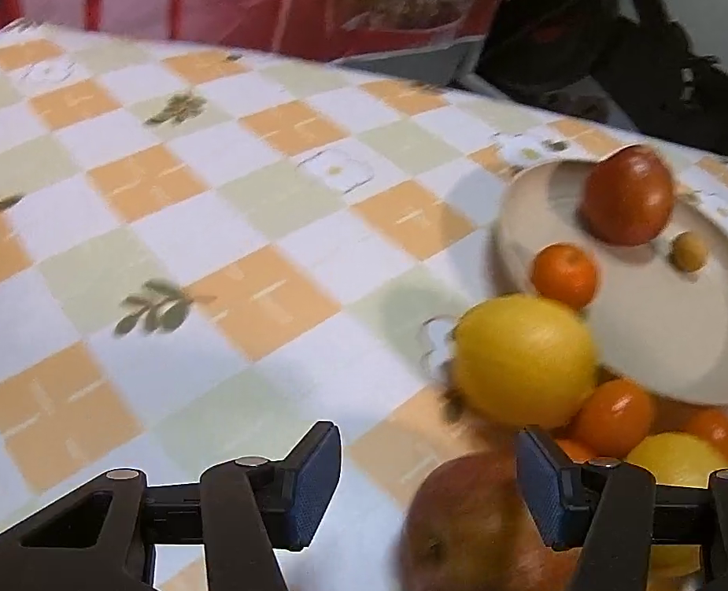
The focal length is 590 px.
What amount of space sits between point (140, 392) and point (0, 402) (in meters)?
0.064

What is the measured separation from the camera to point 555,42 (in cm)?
126.1

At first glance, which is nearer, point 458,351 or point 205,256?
point 458,351

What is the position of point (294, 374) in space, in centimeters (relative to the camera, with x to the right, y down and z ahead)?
(-3.0, 3.4, 25.5)

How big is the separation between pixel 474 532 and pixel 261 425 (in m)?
0.106

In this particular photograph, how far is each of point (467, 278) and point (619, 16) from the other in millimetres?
1153

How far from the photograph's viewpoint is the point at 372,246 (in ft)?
1.039

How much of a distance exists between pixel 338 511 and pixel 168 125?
0.266 metres

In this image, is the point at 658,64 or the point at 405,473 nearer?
the point at 405,473

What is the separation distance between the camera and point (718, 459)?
201 millimetres

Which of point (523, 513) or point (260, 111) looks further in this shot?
point (260, 111)

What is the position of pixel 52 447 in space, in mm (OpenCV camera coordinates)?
(-126, 59, 207)

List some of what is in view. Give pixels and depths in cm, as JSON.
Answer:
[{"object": "plate", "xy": [674, 333], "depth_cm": 31.3}, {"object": "exercise bike", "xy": [705, 104], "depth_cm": 106.3}, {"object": "loose apple", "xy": [470, 529], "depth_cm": 16.2}]

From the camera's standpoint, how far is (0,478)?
19.2 centimetres

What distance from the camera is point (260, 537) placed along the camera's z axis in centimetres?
8.0

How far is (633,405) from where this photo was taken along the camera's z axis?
0.234m

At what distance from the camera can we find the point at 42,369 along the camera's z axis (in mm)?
228

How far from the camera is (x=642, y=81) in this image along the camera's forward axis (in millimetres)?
1161
